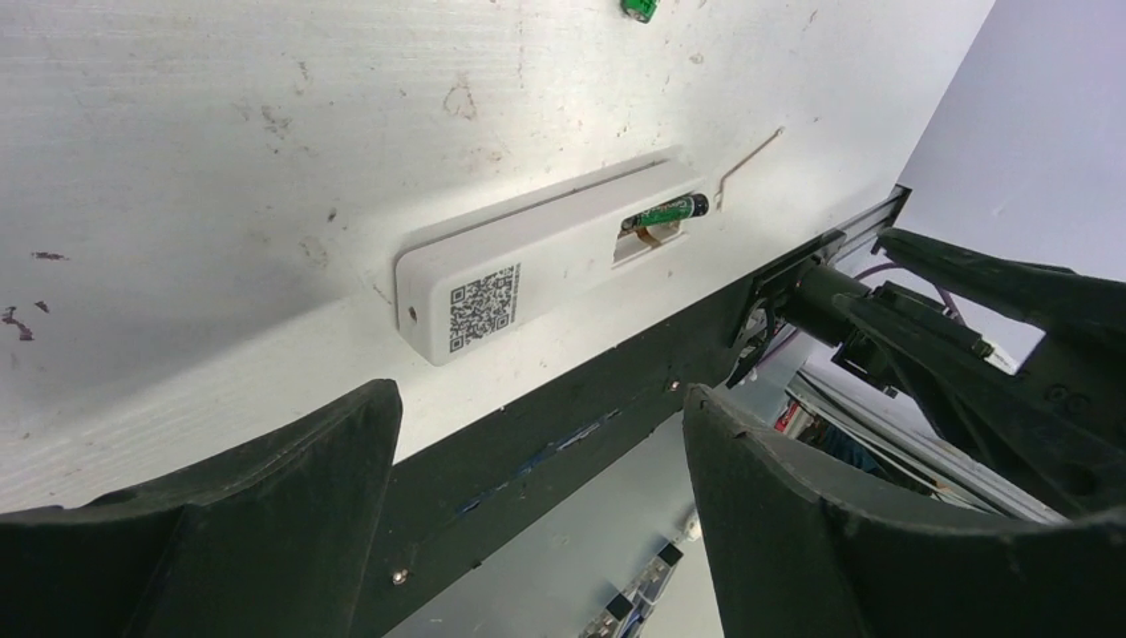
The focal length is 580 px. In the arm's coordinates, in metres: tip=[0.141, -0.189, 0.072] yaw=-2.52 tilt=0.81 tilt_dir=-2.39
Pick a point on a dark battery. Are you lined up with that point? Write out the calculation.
Dark battery: at (689, 206)
Going straight down, the gripper lands at: (431, 304)
Error right in the image: about 0.127 m
Error up in the image: about -0.022 m (measured in the arm's xy plane; from this camera angle, the point appears above the landing spot)
Image right, in the arm's axes = (cos(yaw), sin(yaw)) = (cos(-2.52), sin(-2.52)) = (-0.813, -0.582)
Image up, in the arm's axes = (-sin(yaw), cos(yaw)) = (0.582, -0.813)
Move = error right * image right + error up * image up = 0.127 * (-0.813, -0.582) + (-0.022) * (0.582, -0.813) = (-0.116, -0.056) m
New position = tip + move = (0.141, -0.189) + (-0.116, -0.056) = (0.025, -0.245) m
Distance to move = sqrt((-0.116)^2 + (-0.056)^2) = 0.129 m
Lined up (within 0.02 m)? 0.129 >= 0.02, so no
